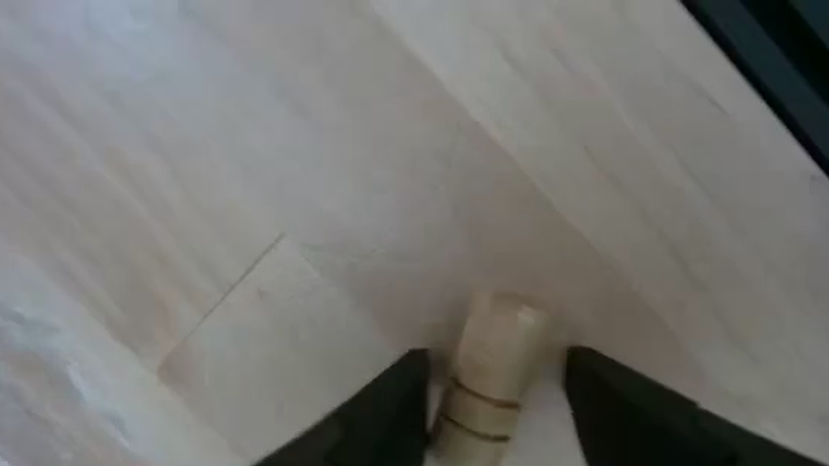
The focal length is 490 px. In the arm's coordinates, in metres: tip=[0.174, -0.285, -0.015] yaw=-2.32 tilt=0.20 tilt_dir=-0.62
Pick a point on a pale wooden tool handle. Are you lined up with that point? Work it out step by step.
Pale wooden tool handle: at (503, 334)
Going straight down, the gripper lands at: (494, 362)
Gap right in the image ≈ 0.001 m
Gap up in the image ≈ 0.011 m
Image right, in the arm's axes = (cos(yaw), sin(yaw)) = (cos(-2.32), sin(-2.32)) = (-0.681, -0.732)
Image up, in the arm's axes = (-sin(yaw), cos(yaw)) = (0.732, -0.681)
Move = gap right × image right + gap up × image up = 0.001 × (-0.681, -0.732) + 0.011 × (0.732, -0.681) = (0.007, -0.008) m
Goal = tip + move = (0.174, -0.285) + (0.007, -0.008) = (0.181, -0.293) m
Length of the move = √(0.007² + (-0.008)²) = 0.011 m
Lined up (within 0.02 m)? 0.011 < 0.02, so yes
